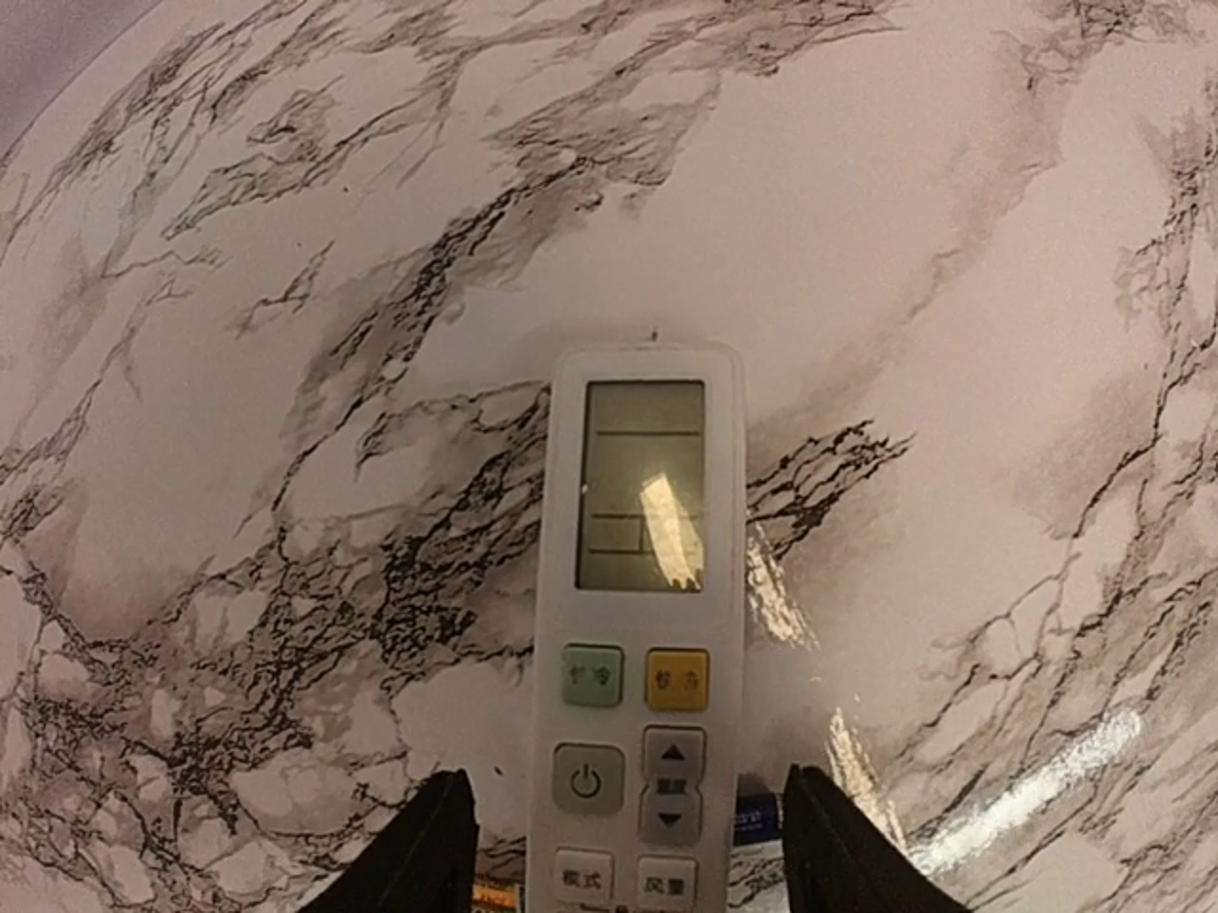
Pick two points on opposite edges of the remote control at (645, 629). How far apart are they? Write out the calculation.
Real size ≈ 3.5 cm
Opposite edges: (534, 625), (744, 633)
Size in the image = √((744 - 534)² + (633 - 625)²) = 210 px
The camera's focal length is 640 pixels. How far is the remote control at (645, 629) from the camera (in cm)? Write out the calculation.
Depth = focal length · real size / size in the image = 640 · 3.5 / 210 = 10.7 cm
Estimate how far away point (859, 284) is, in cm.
13.2
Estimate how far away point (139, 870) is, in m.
0.14
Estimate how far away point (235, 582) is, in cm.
14.2
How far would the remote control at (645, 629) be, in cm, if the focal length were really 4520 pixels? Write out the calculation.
Depth = focal length · real size / size in the image = 4520 · 3.5 / 210 = 75.3 cm
